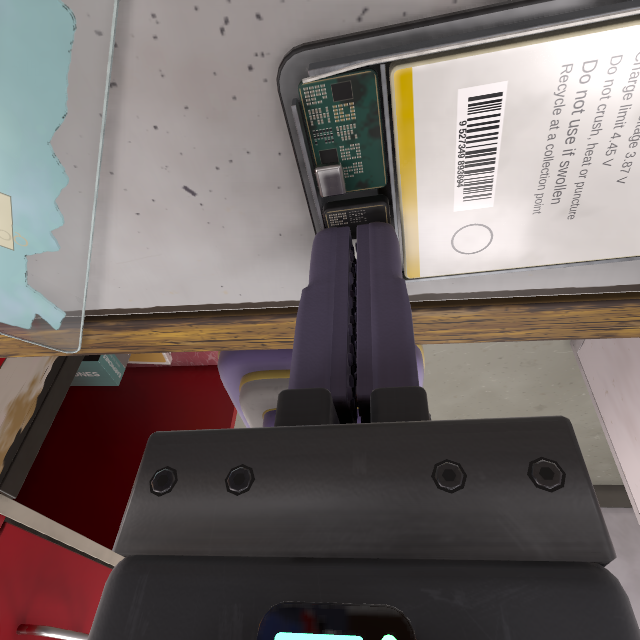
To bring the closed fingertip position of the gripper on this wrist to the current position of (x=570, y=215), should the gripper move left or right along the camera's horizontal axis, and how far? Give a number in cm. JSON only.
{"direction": "right", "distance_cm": 5.6}

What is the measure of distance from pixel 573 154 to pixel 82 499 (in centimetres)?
134.6

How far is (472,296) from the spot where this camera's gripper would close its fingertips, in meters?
0.05

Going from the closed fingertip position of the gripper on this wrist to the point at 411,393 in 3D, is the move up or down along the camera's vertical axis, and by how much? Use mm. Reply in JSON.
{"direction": "down", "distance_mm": 35}

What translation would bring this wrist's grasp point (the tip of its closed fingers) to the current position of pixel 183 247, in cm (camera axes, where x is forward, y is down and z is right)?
(1.5, -0.2, -5.5)

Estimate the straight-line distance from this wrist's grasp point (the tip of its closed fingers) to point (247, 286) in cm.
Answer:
4.7

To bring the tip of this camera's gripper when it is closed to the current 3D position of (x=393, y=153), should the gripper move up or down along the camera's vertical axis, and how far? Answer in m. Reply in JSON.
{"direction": "up", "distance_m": 0.021}

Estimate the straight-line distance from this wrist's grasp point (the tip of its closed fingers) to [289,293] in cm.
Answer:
3.8

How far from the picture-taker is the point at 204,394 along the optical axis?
4.310ft

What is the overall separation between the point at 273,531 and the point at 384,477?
0.02 metres

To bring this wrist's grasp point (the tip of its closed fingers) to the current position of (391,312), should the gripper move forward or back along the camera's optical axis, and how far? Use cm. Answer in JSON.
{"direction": "back", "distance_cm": 3.1}

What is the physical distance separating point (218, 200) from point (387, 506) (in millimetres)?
98

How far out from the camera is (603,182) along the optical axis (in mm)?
110

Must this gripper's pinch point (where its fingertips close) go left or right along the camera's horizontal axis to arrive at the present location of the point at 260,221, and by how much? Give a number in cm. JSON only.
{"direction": "left", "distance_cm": 2.9}

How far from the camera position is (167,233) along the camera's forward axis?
0.14 metres

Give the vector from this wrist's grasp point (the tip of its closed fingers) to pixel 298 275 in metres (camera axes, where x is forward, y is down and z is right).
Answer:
(0.022, 0.006, -0.018)

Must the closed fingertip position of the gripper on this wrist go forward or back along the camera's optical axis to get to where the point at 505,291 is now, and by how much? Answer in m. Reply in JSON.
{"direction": "forward", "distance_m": 0.023}

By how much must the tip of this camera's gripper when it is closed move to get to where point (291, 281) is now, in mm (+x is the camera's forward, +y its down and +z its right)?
(25, 8, -21)

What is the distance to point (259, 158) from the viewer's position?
11.8 centimetres

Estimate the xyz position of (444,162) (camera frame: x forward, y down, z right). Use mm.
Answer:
(108, -38, 30)
